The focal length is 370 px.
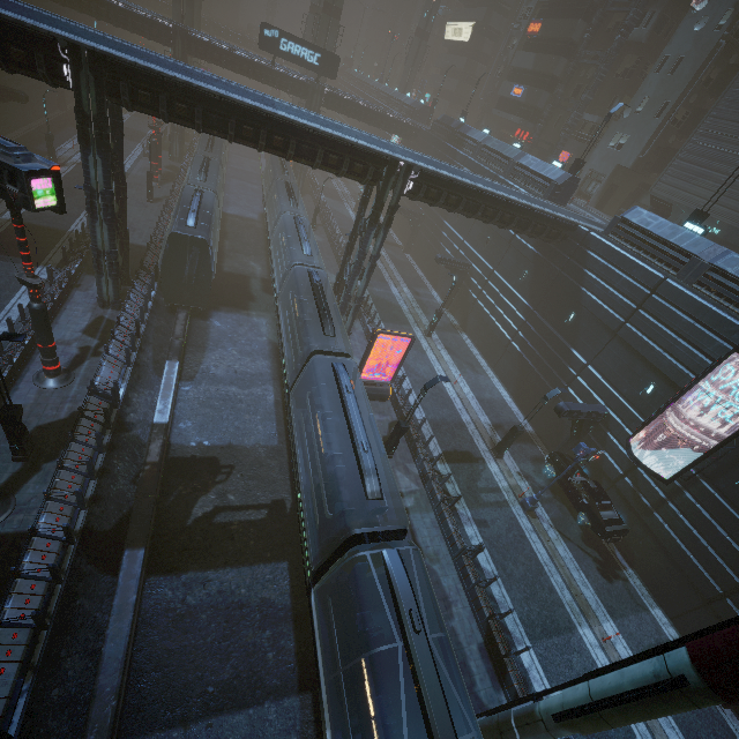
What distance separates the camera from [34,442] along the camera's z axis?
14102 mm

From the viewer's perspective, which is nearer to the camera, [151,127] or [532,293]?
[532,293]

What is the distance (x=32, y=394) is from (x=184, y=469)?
22.6ft

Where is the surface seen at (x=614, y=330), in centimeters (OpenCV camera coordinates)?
(1416, -223, 2133)

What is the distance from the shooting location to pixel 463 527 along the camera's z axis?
17.8 meters

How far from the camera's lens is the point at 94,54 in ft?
46.2

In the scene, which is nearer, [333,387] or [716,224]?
[333,387]

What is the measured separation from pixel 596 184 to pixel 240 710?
47.5m

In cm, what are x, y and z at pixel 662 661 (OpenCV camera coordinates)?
(529, 527, 668)

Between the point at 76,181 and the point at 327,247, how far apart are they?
2148cm

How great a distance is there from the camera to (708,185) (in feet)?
89.1

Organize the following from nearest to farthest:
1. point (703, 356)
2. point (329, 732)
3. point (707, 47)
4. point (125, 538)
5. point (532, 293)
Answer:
point (329, 732) < point (125, 538) < point (703, 356) < point (532, 293) < point (707, 47)

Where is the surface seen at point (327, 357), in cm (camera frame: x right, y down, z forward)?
(-185, -53, 1625)

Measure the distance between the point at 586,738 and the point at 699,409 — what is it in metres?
14.4

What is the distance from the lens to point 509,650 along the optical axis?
13125 millimetres

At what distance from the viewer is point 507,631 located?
48.5 feet

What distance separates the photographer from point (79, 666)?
10.7 m

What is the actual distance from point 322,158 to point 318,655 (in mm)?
19873

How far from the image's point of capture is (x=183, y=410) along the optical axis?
18.7 meters

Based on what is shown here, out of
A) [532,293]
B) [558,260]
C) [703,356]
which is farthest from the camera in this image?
[532,293]

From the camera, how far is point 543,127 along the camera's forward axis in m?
42.0

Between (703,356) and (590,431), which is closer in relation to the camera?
(703,356)

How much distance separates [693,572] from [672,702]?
14.7 m
